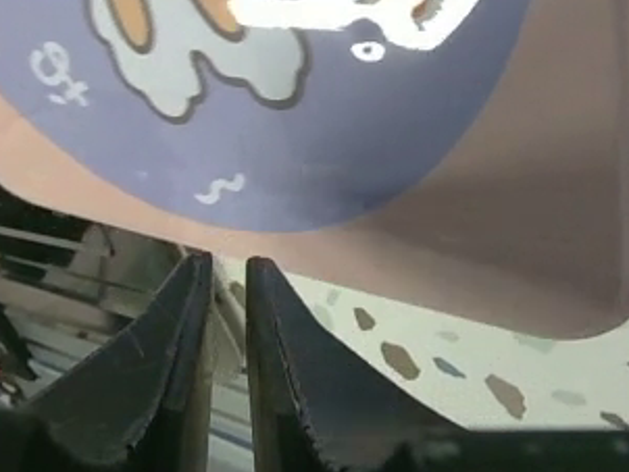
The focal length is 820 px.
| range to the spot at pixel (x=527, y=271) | 14 cm |
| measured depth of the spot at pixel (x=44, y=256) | 43 cm |
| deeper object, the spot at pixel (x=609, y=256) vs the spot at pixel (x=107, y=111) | The spot at pixel (x=107, y=111) |
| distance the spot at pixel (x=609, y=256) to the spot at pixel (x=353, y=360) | 5 cm |
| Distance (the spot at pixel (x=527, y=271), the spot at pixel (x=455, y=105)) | 3 cm |
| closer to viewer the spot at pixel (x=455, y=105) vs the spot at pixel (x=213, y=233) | The spot at pixel (x=455, y=105) |
